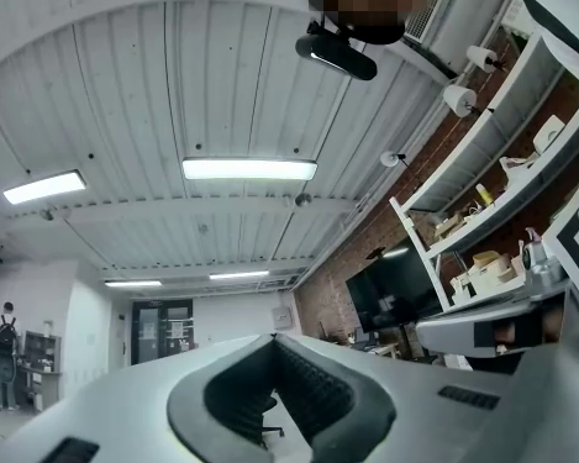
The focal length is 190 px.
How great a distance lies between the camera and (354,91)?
1578mm

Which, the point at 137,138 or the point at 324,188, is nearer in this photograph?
the point at 137,138

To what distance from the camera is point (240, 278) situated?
433.2 centimetres

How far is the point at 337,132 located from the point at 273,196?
1.152m

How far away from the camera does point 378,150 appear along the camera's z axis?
7.435 feet

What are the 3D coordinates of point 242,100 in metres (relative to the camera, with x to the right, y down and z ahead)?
(-0.390, -1.166, 1.440)

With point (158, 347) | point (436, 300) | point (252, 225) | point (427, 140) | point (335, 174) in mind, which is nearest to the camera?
point (436, 300)

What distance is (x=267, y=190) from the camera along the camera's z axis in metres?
2.443

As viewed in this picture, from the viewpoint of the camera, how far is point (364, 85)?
1.535 m

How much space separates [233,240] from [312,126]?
7.454 ft

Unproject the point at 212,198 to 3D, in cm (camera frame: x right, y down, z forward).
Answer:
(-97.3, -43.9, 225.0)

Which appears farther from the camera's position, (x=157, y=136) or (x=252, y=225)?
(x=252, y=225)

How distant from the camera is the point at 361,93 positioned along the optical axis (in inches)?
62.92

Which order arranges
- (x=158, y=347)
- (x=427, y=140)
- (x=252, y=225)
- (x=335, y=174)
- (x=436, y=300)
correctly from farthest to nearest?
1. (x=158, y=347)
2. (x=252, y=225)
3. (x=335, y=174)
4. (x=427, y=140)
5. (x=436, y=300)

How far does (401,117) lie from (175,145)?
2.515 meters

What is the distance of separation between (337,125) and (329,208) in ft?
3.940

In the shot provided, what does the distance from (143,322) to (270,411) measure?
13.245 ft

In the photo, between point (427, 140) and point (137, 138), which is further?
point (427, 140)

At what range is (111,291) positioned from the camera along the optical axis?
3.248 metres

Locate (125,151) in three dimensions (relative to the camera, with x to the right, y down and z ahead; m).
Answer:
(-1.621, -0.849, 1.398)

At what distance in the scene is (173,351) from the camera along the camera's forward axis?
366.3 cm

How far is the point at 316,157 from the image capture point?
2.089m

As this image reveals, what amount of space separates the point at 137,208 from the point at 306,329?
4.478m
